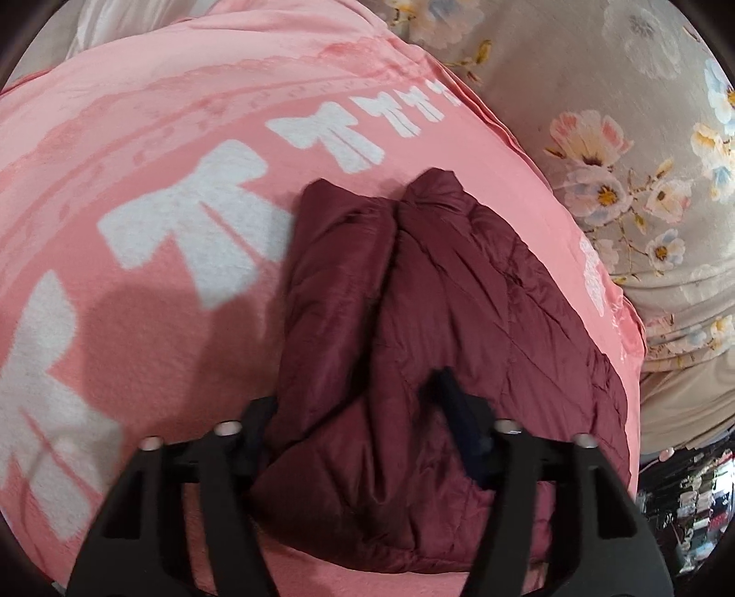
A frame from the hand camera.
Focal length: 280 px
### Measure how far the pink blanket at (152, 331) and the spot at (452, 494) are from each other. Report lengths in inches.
Best guess: 6.1 inches.

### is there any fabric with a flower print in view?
Yes, at the upper right

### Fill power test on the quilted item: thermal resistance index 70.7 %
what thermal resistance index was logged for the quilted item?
The quilted item's thermal resistance index was logged as 70.7 %.

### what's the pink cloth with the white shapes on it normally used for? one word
Bedding

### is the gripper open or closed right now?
Open

